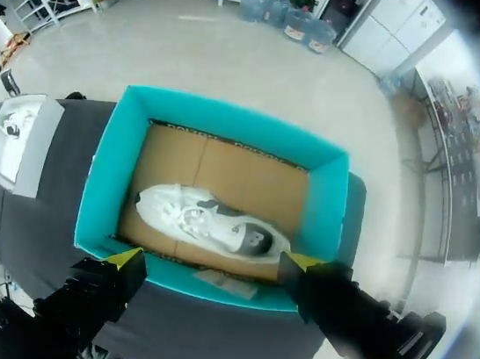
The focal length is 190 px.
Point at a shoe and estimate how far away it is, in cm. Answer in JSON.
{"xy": [186, 213], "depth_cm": 29.9}
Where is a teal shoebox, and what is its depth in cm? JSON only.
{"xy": [143, 104], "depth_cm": 32.0}
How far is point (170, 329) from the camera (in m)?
0.34
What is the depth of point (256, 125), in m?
0.29
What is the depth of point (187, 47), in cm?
135.9
